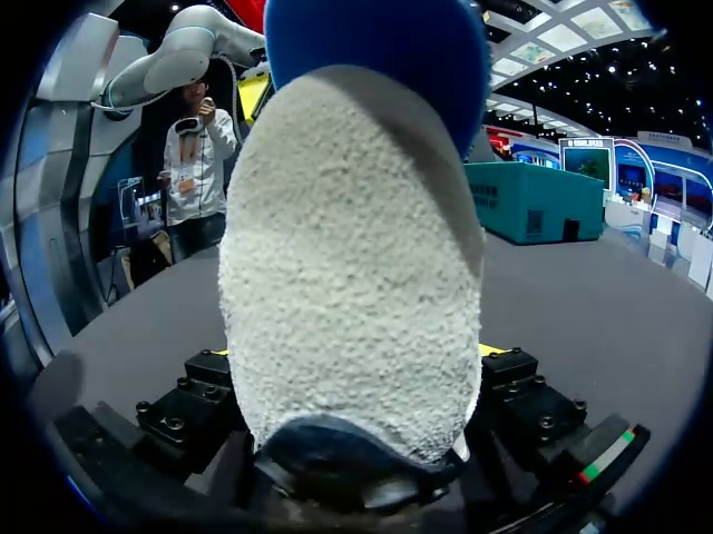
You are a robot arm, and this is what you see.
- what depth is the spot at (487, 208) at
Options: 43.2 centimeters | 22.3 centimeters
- 43.2 centimeters
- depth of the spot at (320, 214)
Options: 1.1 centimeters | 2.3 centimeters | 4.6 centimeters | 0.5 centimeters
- 4.6 centimeters
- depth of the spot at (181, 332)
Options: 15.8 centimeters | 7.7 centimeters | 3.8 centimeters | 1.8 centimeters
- 15.8 centimeters
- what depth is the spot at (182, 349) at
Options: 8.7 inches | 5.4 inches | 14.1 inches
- 5.4 inches
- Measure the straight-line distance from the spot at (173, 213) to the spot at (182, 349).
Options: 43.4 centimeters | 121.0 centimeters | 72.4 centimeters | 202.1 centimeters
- 121.0 centimeters
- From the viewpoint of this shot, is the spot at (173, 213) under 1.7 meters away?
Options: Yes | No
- Yes
